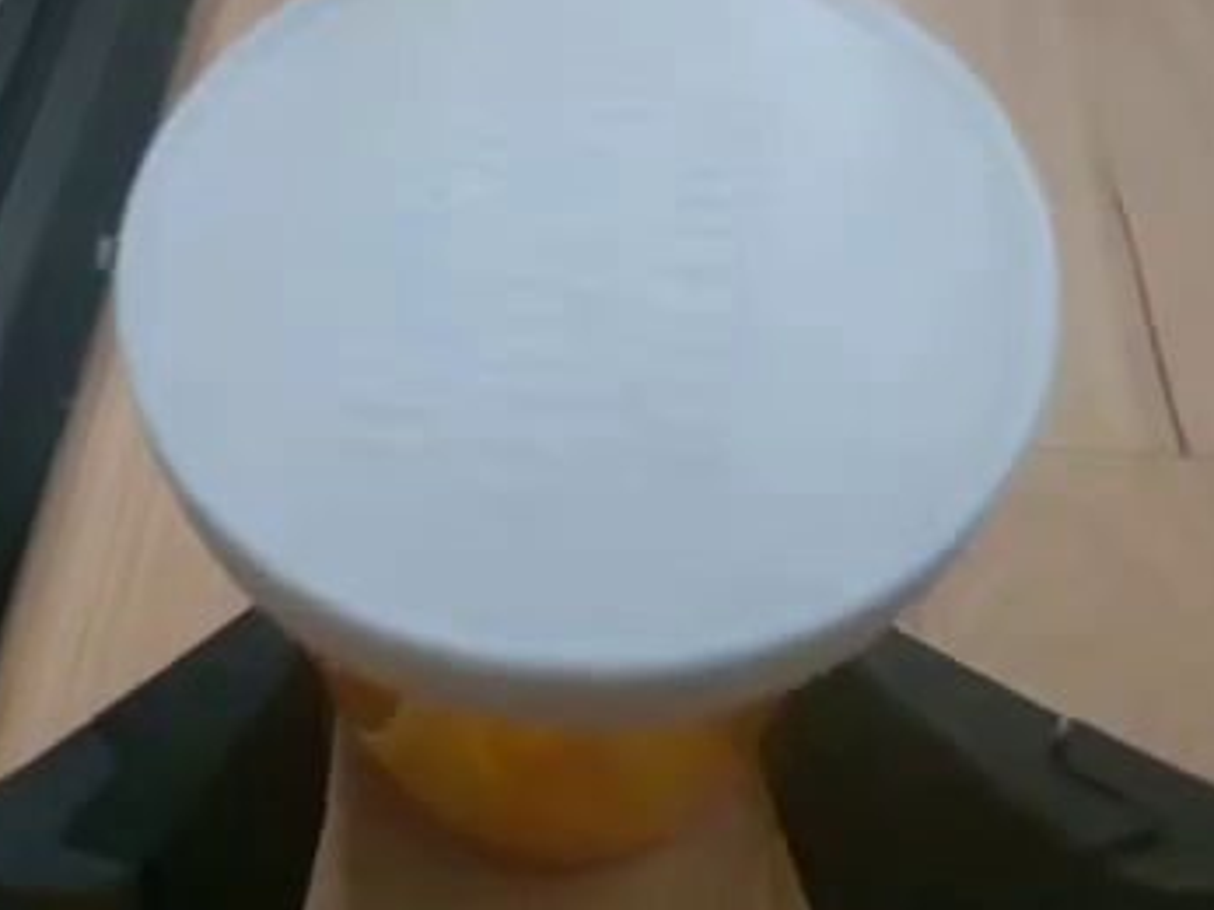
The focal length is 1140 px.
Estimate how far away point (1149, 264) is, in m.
0.125
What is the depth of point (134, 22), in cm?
15.6
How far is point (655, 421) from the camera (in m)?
0.050
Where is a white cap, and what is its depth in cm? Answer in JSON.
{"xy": [586, 274], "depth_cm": 5.3}
